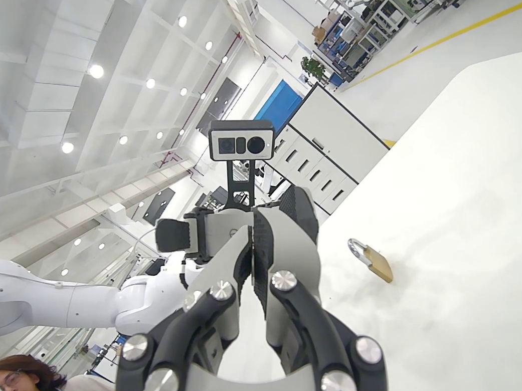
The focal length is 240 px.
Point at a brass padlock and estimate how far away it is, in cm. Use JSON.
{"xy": [372, 261], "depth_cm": 28.8}
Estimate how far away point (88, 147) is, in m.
4.077
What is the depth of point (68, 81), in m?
2.966
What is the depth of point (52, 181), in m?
3.839
